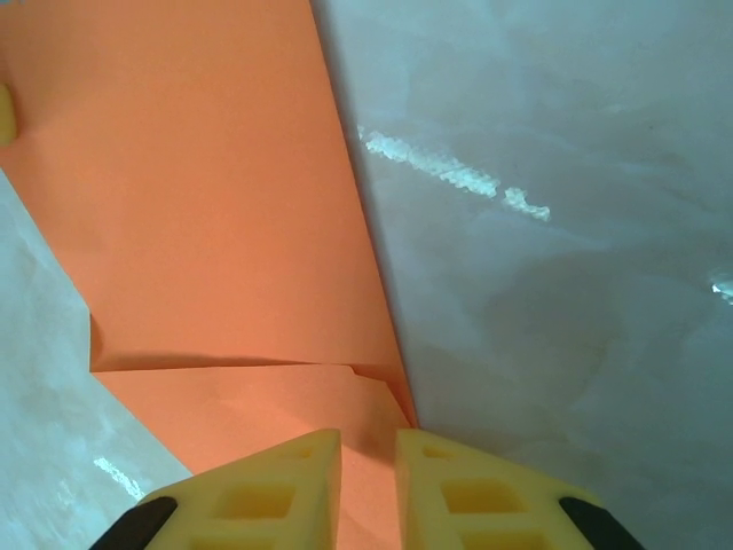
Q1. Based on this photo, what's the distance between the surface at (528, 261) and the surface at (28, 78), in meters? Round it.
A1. 0.14 meters

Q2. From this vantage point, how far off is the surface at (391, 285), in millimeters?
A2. 89 millimeters

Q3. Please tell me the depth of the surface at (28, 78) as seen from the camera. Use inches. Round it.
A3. 5 inches

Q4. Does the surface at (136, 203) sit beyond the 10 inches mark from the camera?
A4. no

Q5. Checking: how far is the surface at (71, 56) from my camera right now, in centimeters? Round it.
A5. 11 centimeters

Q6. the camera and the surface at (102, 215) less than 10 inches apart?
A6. yes

